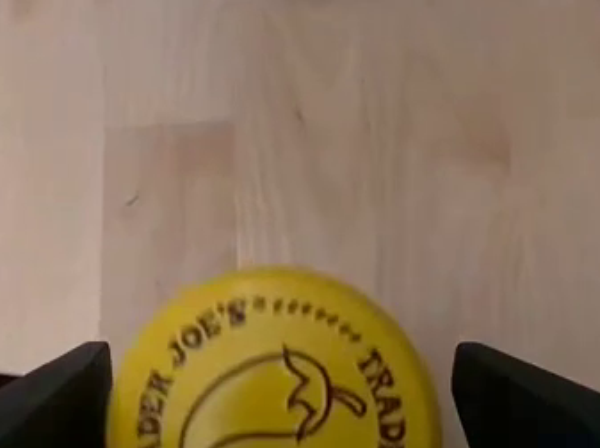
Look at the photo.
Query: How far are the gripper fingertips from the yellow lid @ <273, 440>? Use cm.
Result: 3.2
